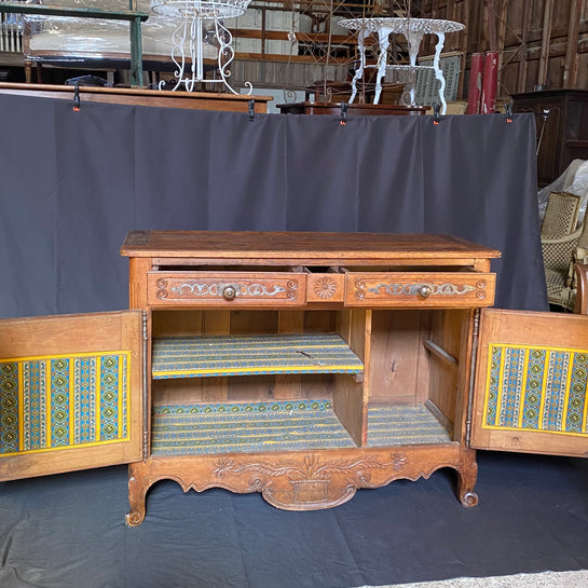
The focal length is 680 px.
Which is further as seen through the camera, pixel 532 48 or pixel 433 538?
pixel 532 48

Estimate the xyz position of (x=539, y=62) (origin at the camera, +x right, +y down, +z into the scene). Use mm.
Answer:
(3053, -2879, 8435)

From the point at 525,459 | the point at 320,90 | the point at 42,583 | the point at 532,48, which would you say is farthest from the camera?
the point at 532,48

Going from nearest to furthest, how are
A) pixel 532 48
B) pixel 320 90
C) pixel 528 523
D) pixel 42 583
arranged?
pixel 42 583
pixel 528 523
pixel 320 90
pixel 532 48

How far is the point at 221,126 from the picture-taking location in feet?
9.09

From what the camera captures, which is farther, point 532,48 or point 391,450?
point 532,48

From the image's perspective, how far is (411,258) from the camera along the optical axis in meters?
2.13

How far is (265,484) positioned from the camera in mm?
2196

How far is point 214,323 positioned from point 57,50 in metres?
1.73

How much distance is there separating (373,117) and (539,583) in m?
1.88

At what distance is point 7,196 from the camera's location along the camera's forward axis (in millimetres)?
2535

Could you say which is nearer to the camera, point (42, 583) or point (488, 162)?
point (42, 583)

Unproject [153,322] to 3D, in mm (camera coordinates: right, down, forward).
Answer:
(-523, 104, 2553)

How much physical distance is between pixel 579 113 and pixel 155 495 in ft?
20.1

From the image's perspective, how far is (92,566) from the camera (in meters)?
1.92

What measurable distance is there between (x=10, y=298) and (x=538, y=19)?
7.99 meters

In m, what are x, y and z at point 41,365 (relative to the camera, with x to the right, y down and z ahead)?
(-0.72, 0.20, 1.94)

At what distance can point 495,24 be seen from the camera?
8454 millimetres

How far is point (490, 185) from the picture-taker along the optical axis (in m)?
3.02

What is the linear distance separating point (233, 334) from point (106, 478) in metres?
0.69

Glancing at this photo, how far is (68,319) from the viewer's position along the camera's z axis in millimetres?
1943

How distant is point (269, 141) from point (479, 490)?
1.58m

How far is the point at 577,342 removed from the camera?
2.15 meters
